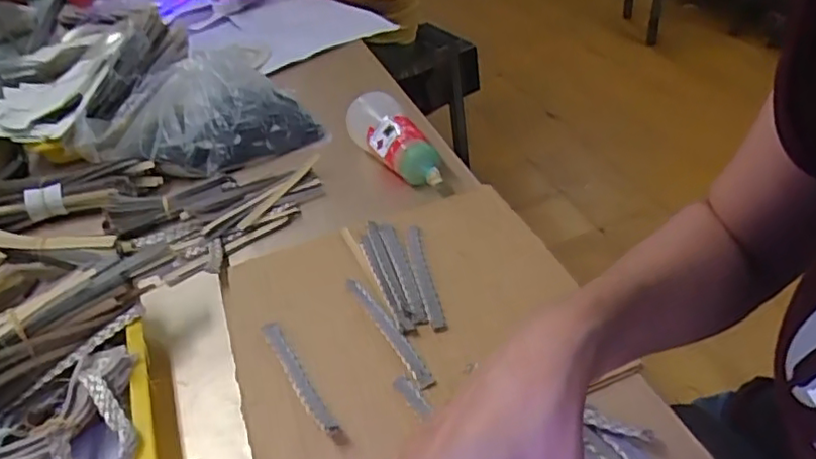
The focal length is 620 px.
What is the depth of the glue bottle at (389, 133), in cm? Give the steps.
Edges: (360, 95), (434, 186)
Physical size ~ 13.0 cm
Size in the image = sqrt((434 - 360)**2 + (186 - 95)**2) = 117 px
Depth = focal length * physical size / size in the image = 620 * 13.0 / 117 = 68.9 cm
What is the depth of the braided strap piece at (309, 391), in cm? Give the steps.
Edges: (266, 324), (340, 444)
Physical size ~ 10.9 cm
Size in the image = sqrt((340 - 266)**2 + (444 - 324)**2) = 141 px
Depth = focal length * physical size / size in the image = 620 * 10.9 / 141 = 47.9 cm
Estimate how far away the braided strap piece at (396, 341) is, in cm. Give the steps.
Edges: (353, 279), (430, 386)
Physical size ~ 10.7 cm
Size in the image = sqrt((430 - 353)**2 + (386 - 279)**2) = 132 px
Depth = focal length * physical size / size in the image = 620 * 10.7 / 132 = 50.3 cm
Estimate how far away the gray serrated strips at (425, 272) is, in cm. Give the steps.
Edges: (409, 226), (439, 331)
Physical size ~ 9.7 cm
Size in the image = sqrt((439 - 409)**2 + (331 - 226)**2) = 109 px
Depth = focal length * physical size / size in the image = 620 * 9.7 / 109 = 55.2 cm
